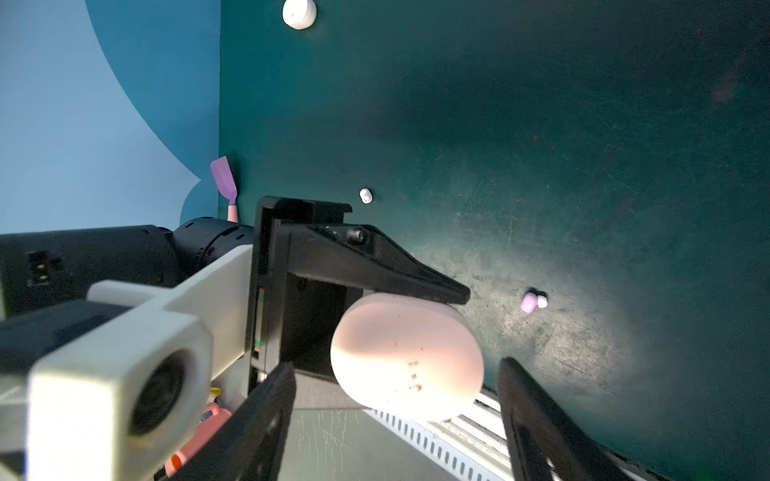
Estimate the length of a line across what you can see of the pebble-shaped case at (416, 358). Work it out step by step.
Actual size ≈ 5.8 cm
Edges: (332, 339), (483, 374)
Apparent size = sqrt((483 - 332)^2 + (374 - 339)^2) = 155 px
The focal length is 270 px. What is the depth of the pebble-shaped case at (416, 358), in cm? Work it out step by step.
Distance = focal length * actual size / apparent size = 270 * 5.8 / 155 = 10.1 cm
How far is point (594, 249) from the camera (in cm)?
27.1
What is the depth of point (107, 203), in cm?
54.0
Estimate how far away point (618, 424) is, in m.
0.272
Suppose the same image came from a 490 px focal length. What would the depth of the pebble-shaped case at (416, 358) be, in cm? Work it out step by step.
Distance = focal length * actual size / apparent size = 490 * 5.8 / 155 = 18.3 cm
